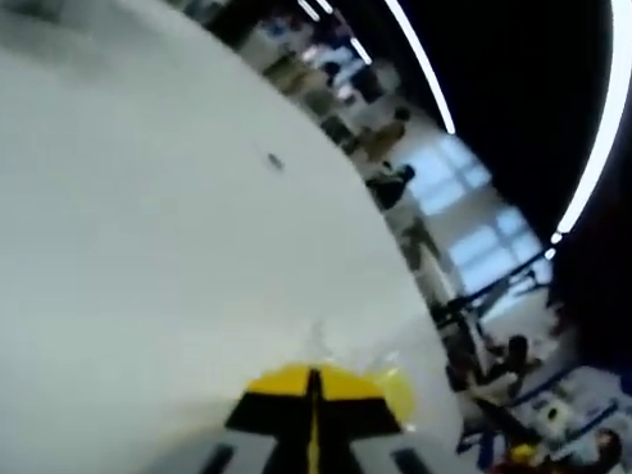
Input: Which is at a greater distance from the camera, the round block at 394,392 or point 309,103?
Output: Point 309,103
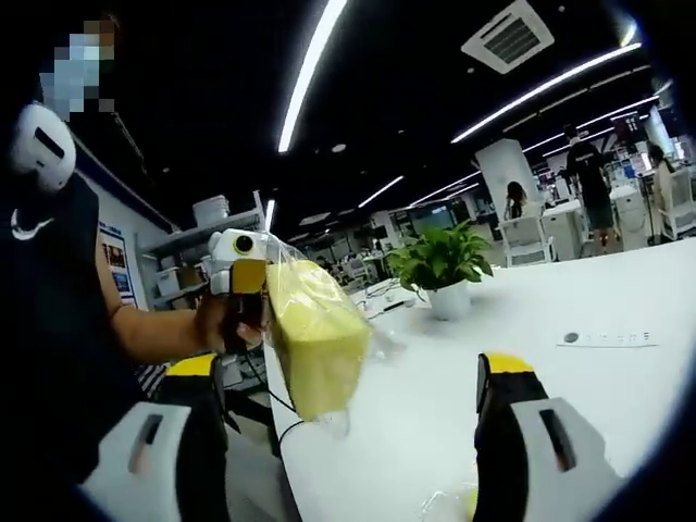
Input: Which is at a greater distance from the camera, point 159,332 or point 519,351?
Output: Point 519,351
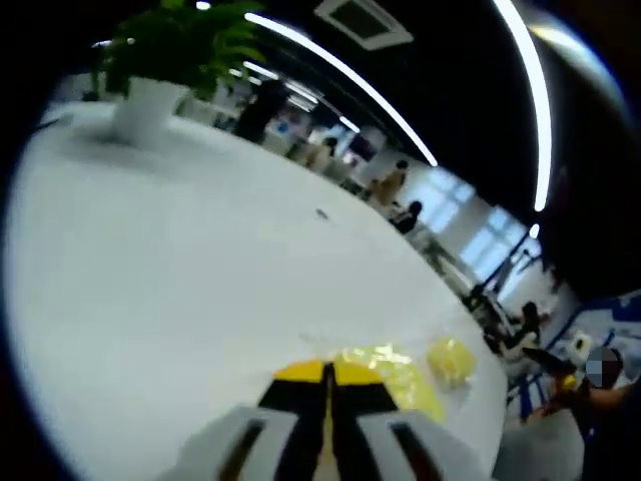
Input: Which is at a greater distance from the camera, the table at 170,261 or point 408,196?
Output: Point 408,196
